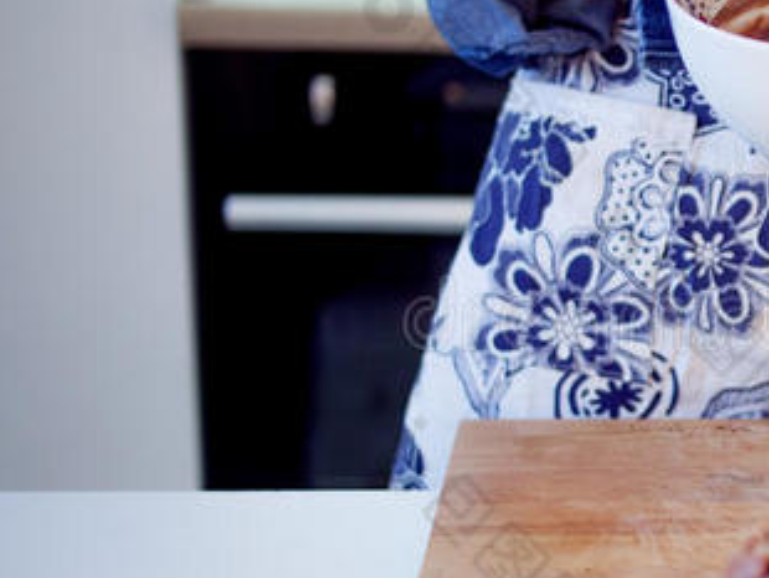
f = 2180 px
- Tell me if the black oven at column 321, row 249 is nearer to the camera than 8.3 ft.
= Yes
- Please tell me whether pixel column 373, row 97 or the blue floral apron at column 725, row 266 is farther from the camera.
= pixel column 373, row 97
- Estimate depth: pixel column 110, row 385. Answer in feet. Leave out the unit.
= 5.3
